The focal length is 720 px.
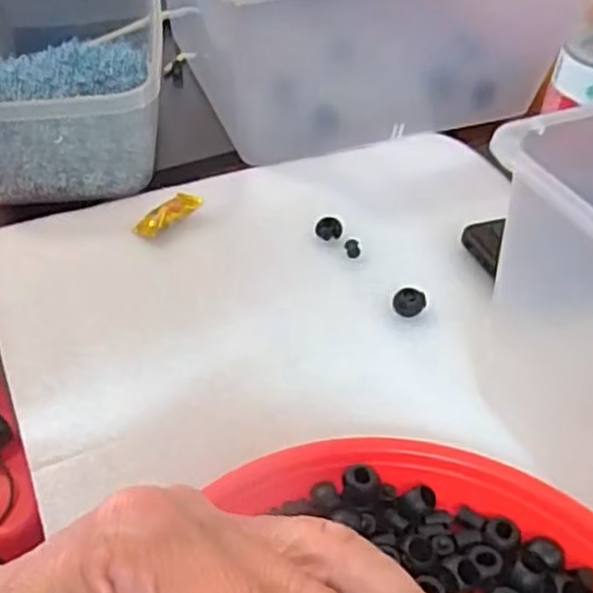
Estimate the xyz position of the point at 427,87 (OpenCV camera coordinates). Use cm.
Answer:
(11.3, -18.5, 68.6)

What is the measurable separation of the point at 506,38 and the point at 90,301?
42.4 centimetres

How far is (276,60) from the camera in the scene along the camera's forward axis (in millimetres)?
683

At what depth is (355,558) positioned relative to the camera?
0.182 meters

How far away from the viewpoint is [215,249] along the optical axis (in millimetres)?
496

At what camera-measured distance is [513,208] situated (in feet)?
1.337

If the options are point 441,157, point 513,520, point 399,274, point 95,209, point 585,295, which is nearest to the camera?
point 513,520

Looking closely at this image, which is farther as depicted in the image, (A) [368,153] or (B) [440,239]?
(A) [368,153]

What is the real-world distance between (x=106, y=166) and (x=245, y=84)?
222 mm

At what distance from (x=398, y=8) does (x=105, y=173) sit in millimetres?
297

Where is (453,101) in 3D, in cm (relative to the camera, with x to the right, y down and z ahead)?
(12.8, -16.2, 64.8)

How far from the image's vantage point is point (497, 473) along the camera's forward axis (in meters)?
0.344

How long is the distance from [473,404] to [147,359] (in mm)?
185

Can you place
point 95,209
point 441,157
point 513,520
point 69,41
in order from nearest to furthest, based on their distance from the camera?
1. point 513,520
2. point 95,209
3. point 441,157
4. point 69,41

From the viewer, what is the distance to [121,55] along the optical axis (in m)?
0.640

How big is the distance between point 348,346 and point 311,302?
0.042 metres

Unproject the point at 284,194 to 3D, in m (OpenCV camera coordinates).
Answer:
(-0.011, -0.074, 0.536)

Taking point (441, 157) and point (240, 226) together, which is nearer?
point (240, 226)

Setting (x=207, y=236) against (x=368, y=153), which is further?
(x=368, y=153)

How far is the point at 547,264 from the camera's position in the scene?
1.399 feet

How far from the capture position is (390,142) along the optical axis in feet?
1.962

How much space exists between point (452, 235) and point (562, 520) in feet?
0.716

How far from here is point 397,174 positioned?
563 millimetres
